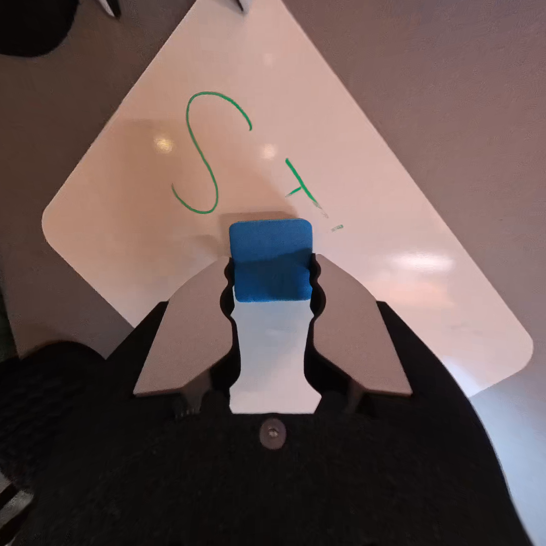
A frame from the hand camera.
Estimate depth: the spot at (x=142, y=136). Maybe 0.158 meters.
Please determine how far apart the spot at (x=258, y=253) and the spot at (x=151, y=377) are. I'd say 0.086 meters.
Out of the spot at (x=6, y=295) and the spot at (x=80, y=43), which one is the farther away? The spot at (x=6, y=295) is further away.
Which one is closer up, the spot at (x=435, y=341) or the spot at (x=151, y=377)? The spot at (x=151, y=377), I think.
